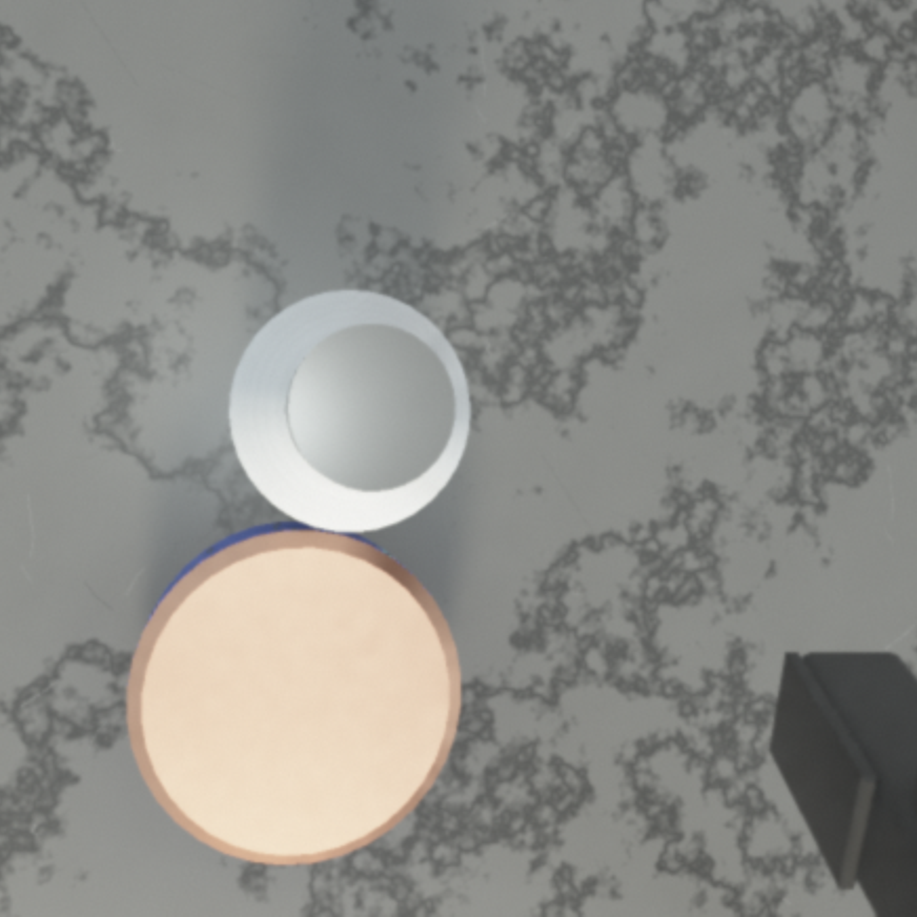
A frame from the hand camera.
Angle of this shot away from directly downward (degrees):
12 deg
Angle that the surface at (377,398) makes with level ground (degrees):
0 deg
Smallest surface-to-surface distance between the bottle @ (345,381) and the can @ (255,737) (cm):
0.5 cm
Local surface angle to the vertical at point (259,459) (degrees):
29 deg
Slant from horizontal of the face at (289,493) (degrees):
61 deg
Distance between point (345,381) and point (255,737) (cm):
11.7 cm
